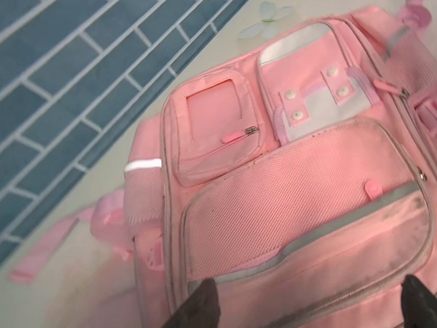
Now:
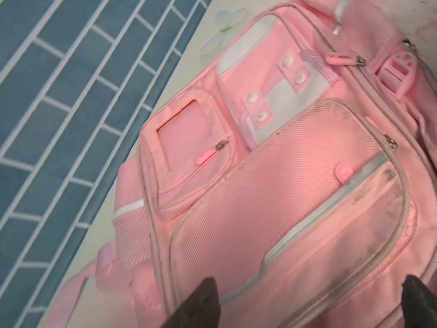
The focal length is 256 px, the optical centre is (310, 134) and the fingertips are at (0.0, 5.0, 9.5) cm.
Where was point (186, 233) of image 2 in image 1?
[204, 204]
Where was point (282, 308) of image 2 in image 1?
[298, 297]
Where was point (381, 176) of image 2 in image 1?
[411, 203]
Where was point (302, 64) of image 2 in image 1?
[347, 79]
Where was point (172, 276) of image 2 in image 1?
[183, 242]
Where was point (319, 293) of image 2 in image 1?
[338, 292]
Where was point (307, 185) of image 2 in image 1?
[336, 192]
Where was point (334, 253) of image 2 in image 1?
[356, 260]
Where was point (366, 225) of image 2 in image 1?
[390, 242]
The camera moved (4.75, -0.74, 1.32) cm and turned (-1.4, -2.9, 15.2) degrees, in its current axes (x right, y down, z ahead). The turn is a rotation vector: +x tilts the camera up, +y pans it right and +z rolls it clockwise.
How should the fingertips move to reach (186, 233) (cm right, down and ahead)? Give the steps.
Match in image 1: (204, 204)
Lens distortion: small
Corrected for the turn = (204, 204) rotated by (1.4, 2.9, -15.2) degrees = (240, 219)
Parallax in x = 240 − 186 = 54 px
Pixels from centre = 240 − 310 = -70 px
Depth = (focal length × move right − pixels from centre × move ahead) ÷ parallax = (256 × 4.75 − (-70) × 1.32) ÷ 54 = (1216 − (-92.4)) ÷ 54 = 1308.4 ÷ 54 = 24.2 cm
Right of the camera ≈ -11.7 cm
Down from the camera ≈ 8.8 cm
Offset = (right, down, depth) − fingertips = (-11.7, 8.8, 24.2) − (0.0, 5.0, 9.5) = (-11.7, 3.8, 14.7) cm
Is that point where the fingertips would close? no
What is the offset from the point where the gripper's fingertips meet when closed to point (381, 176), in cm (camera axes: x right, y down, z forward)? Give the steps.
Match in image 1: (411, 203)
Lens distortion: small
Corrected for the turn = (411, 203) rotated by (1.4, 2.9, -15.2) degrees = (440, 167)
Parallax in x = 440 − 381 = 59 px
Pixels from centre = 440 − 310 = 130 px
Depth = (focal length × move right − pixels from centre × move ahead) ÷ parallax = (256 × 4.75 − 130 × 1.32) ÷ 59 = (1216 − 171.6) ÷ 59 = 1044.4 ÷ 59 = 17.7 cm
Right of the camera = (x − centre x) × depth ÷ focal length = (381 − 310) × 17.7 ÷ 256 = 4.9 cm
Down from the camera = (y − centre y) × depth ÷ focal length = (176 − 134) × 17.7 ÷ 256 = 2.9 cm
Offset = (right, down, depth) − fingertips = (4.9, 2.9, 17.7) − (0.0, 5.0, 9.5) = (4.9, -2.1, 8.2) cm
Is that point where the fingertips would close? no
